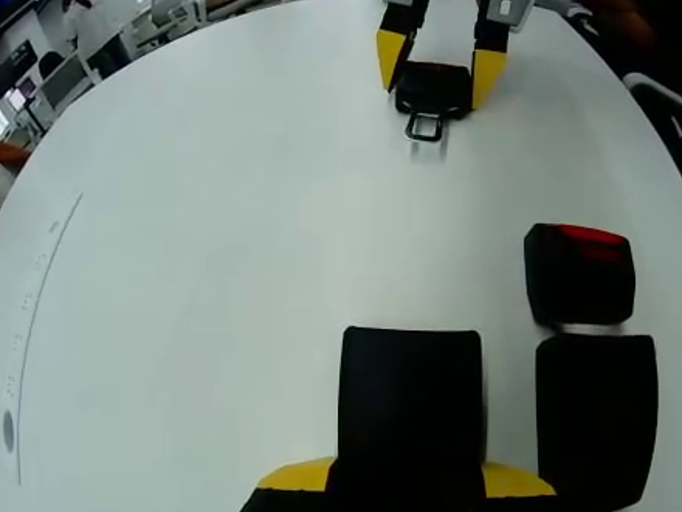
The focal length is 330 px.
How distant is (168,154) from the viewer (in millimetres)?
234

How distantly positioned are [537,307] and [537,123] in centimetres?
14.7

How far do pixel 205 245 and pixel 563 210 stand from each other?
20.1cm

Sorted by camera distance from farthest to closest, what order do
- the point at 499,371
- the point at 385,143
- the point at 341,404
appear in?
the point at 385,143 > the point at 499,371 > the point at 341,404

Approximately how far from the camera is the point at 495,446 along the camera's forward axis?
102mm

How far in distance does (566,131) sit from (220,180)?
239 millimetres

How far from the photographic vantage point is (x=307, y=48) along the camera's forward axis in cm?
28.7

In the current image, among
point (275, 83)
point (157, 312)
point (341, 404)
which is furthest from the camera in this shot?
point (275, 83)

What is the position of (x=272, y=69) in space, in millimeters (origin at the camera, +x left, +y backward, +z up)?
(72, -273, 180)

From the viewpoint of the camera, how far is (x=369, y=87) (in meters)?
0.228

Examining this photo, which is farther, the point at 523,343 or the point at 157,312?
the point at 157,312

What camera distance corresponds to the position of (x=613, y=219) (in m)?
0.143

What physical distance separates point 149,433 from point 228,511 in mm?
58

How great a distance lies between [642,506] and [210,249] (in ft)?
0.862

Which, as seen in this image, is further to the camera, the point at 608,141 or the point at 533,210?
the point at 608,141

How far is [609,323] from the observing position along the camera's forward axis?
10.3 cm

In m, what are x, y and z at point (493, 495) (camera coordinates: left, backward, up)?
(-0.038, -0.061, -0.062)

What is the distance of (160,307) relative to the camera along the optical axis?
0.533 ft

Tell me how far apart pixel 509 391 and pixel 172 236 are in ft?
0.658

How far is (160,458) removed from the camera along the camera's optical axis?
12.2cm

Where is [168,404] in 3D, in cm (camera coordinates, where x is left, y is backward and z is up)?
(9.0, -13.5, -6.8)

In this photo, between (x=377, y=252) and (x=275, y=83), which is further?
(x=275, y=83)

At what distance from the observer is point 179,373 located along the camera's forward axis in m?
0.142
